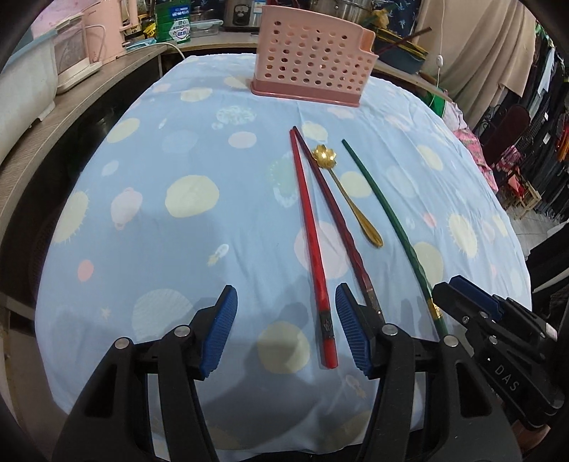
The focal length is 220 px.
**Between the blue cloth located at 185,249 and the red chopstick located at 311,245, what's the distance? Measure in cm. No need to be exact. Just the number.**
9

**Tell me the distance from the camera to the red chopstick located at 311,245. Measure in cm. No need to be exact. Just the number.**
16

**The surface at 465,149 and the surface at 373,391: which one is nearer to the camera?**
surface at 373,391

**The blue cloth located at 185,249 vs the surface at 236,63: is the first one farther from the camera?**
No.

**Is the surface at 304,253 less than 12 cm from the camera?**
No.

